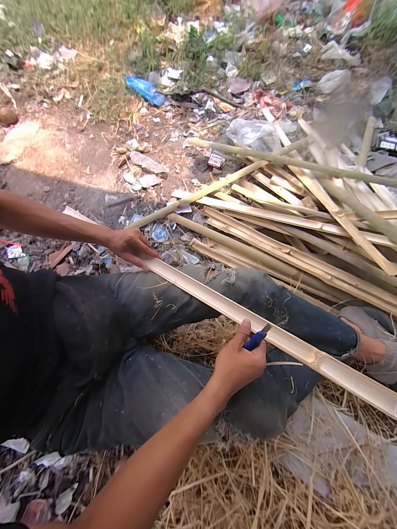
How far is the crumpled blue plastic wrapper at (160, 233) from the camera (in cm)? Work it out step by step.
Endpoints: (151, 234), (169, 234)
Physical size ≈ 7.8 cm
Size in pixels = 169 - 151 = 18 px
Focal length ≈ 180 px
Distance = focal length * physical size / size in pixels = 180 * 7.8 / 18 = 78.0 cm
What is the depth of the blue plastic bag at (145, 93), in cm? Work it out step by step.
Endpoints: (126, 75), (163, 105)
Physical size ≈ 26.6 cm
Size in pixels = sqrt((163 - 126)^2 + (105 - 75)^2) = 48 px
Distance = focal length * physical size / size in pixels = 180 * 26.6 / 48 = 99.8 cm
